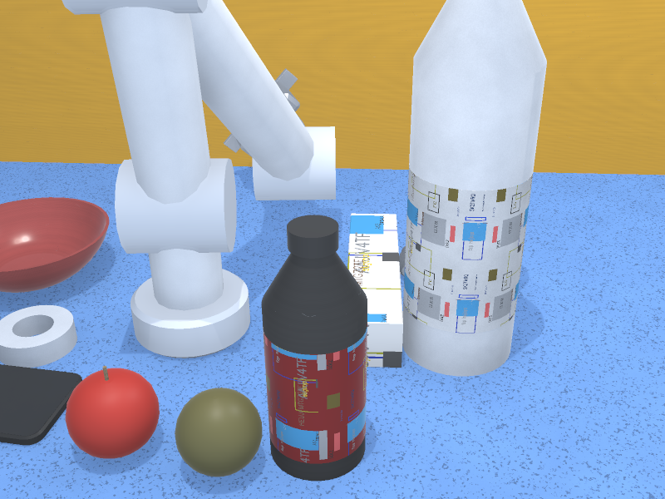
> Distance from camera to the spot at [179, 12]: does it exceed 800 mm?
No.
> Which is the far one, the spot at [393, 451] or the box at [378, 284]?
I think the box at [378, 284].
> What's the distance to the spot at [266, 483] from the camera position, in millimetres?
I'd say 477 mm.
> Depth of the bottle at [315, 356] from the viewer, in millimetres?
Approximately 432 mm.
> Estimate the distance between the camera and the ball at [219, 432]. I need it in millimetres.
452 mm from the camera.
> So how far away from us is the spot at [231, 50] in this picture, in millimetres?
The camera is 532 mm from the spot at [231, 50].
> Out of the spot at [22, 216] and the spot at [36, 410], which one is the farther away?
It's the spot at [22, 216].
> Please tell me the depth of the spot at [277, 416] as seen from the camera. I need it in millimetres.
That's 467 mm.
